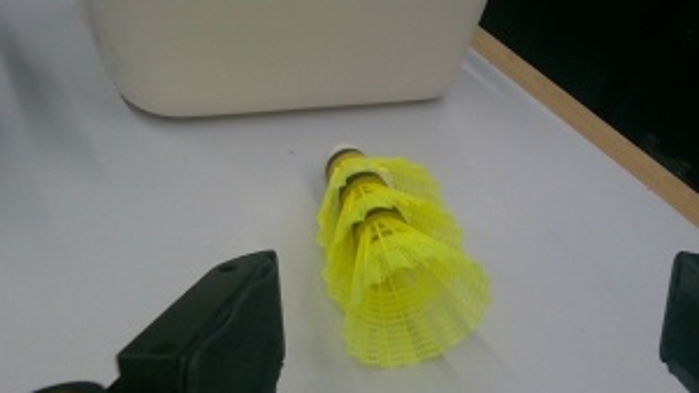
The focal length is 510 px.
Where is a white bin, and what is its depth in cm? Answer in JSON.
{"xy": [226, 40], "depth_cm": 27.2}
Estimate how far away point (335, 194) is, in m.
0.25
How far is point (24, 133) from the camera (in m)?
0.26
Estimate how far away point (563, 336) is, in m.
0.27
